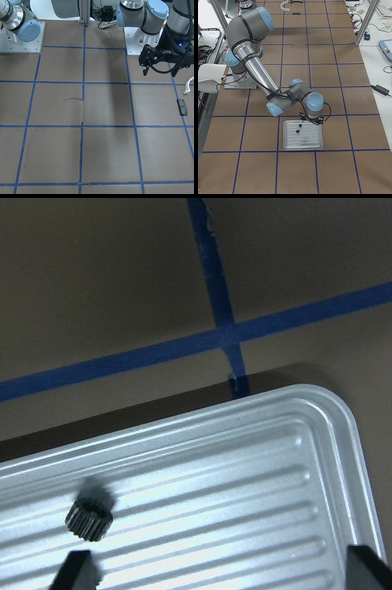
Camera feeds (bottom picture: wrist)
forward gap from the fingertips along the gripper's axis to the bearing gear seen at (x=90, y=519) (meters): 0.048
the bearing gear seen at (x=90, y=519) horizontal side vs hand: left
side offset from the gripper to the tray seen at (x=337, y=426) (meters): right 0.065
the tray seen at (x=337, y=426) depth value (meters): 0.213
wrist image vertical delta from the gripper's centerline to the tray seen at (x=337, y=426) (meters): up 0.043
